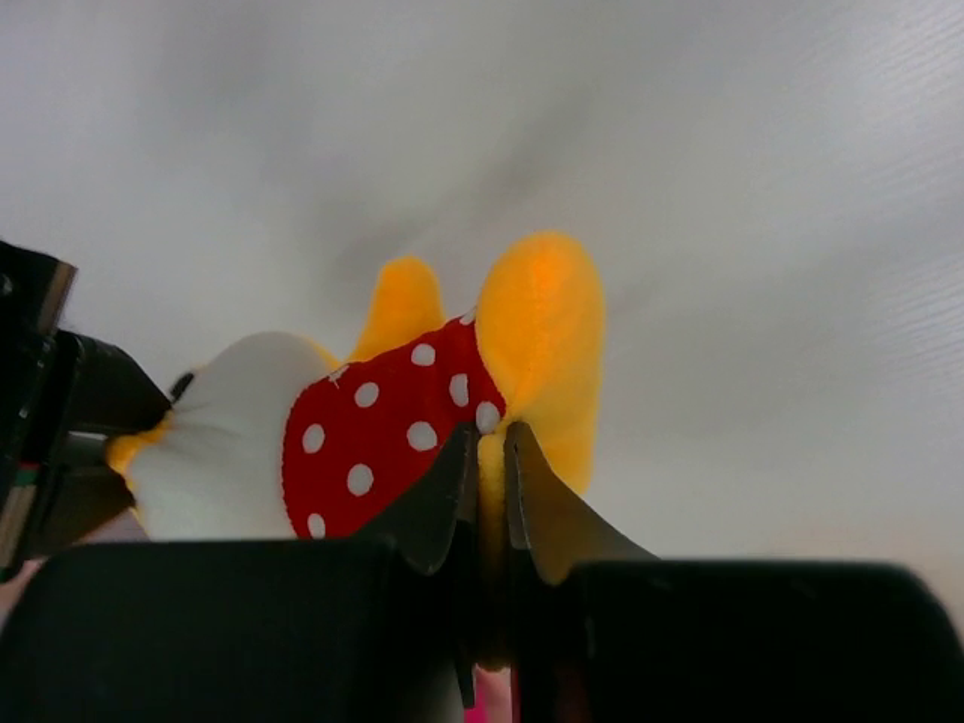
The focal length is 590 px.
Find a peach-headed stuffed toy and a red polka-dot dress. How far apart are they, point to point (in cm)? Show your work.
Peach-headed stuffed toy: at (289, 440), depth ≈ 18.1 cm
Red polka-dot dress: at (366, 430), depth ≈ 17.1 cm
Offset across the image ≈ 2.6 cm
Depth offset = 18.1 − 17.1 = 1.0 cm
Distance = √(offset across the image² + depth offset²) = √(2.6² + 1.0²) = 2.8 cm
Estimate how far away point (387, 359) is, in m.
0.18
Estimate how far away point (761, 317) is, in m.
0.27
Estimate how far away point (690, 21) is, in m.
0.23
